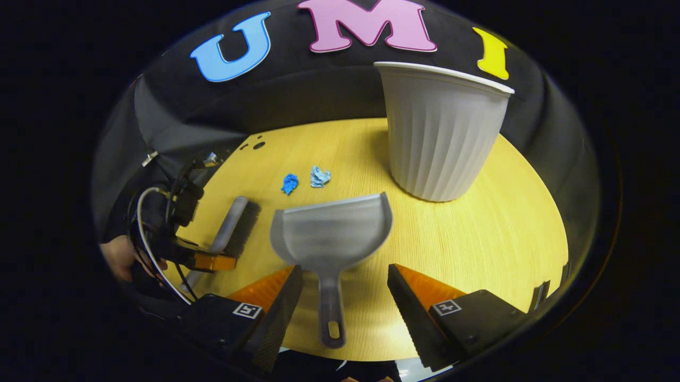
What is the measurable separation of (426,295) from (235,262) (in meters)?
0.305

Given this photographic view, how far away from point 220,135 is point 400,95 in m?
0.820

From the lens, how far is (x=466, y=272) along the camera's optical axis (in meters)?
0.168

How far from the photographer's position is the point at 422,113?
0.162m

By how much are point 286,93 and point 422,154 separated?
0.526m

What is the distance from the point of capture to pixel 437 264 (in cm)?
19.3

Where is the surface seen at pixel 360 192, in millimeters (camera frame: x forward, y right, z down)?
(320, 37, -6)

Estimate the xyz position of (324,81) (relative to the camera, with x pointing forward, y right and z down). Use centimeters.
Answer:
(42.9, -5.1, -41.1)

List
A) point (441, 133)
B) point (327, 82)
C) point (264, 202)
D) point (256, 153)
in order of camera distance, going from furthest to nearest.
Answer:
1. point (256, 153)
2. point (327, 82)
3. point (264, 202)
4. point (441, 133)

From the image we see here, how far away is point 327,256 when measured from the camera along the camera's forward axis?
23.5 centimetres

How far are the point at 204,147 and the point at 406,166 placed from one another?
92.9 cm

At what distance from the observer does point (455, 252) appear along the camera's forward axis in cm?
19.7

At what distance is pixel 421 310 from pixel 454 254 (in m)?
0.178

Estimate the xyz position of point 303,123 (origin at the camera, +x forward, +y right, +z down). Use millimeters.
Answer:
(606, -147, -322)

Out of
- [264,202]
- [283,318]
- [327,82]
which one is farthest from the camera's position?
[327,82]

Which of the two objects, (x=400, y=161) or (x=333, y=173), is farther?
(x=333, y=173)

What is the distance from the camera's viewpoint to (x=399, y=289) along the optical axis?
0.106 meters

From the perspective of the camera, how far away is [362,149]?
1.390 ft

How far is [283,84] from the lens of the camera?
433 mm

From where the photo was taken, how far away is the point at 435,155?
194 millimetres

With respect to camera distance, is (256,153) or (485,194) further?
(256,153)

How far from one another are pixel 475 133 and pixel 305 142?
0.472 m

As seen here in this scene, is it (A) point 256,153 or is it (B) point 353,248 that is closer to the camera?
(B) point 353,248
